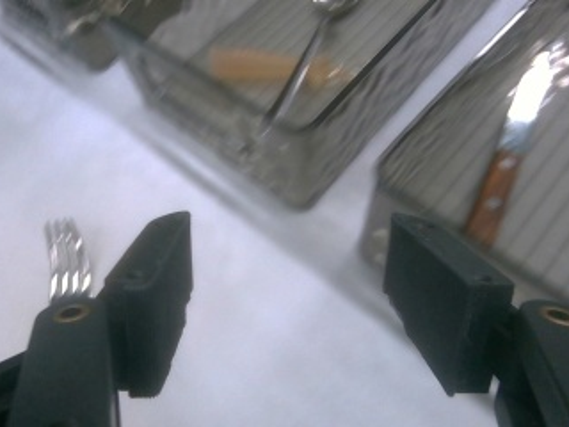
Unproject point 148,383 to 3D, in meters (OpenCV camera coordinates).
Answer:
(-0.026, 0.032, 0.070)

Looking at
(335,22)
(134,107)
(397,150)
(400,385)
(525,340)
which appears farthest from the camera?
(335,22)

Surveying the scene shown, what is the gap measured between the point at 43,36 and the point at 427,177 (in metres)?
0.32

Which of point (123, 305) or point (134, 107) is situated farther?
point (134, 107)

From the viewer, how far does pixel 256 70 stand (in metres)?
0.26

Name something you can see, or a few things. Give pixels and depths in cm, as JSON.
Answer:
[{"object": "wooden-handled knife", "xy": [504, 168], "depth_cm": 22.0}]

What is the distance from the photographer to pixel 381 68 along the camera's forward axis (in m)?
0.18

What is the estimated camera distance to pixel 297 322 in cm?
20.0

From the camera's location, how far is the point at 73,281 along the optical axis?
214mm

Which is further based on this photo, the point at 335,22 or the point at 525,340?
the point at 335,22

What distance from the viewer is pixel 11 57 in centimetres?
30.1

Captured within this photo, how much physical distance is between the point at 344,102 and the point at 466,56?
0.509 ft

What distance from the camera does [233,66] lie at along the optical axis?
0.26m

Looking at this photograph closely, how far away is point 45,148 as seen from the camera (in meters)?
0.26

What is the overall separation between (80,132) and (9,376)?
241mm

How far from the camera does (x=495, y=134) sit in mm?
242

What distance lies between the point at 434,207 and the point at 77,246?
210mm

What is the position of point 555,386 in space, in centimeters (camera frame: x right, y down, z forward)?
(3.6, 2.3, 5.4)
